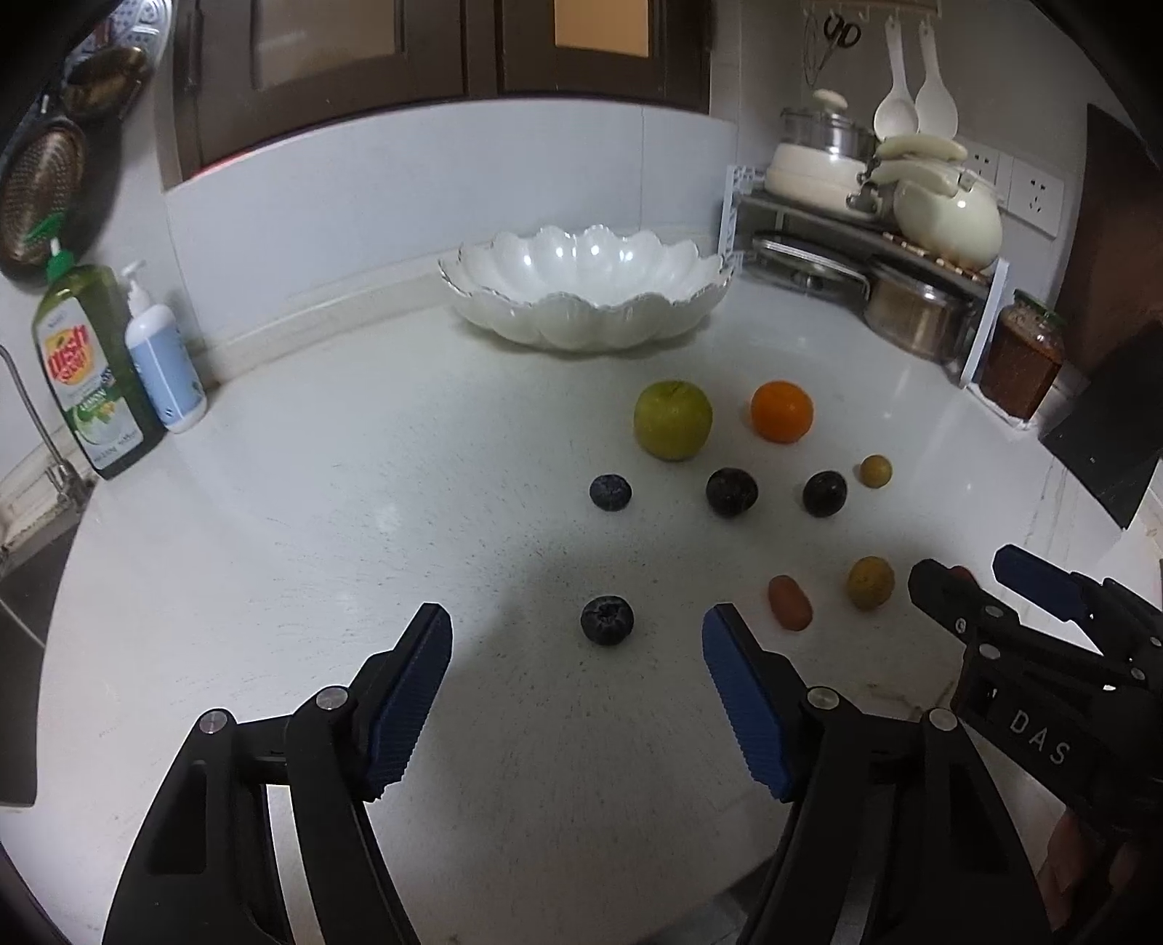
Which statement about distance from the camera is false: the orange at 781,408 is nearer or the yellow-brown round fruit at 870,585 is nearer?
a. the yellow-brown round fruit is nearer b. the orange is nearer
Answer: b
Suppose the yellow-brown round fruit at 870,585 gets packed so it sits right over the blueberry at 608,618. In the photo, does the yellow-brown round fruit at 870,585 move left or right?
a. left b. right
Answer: a
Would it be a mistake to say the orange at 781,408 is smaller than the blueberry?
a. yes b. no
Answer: a
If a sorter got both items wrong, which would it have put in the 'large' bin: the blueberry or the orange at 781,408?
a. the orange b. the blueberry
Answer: b
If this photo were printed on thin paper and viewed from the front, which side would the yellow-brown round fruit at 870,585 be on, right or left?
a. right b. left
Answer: a
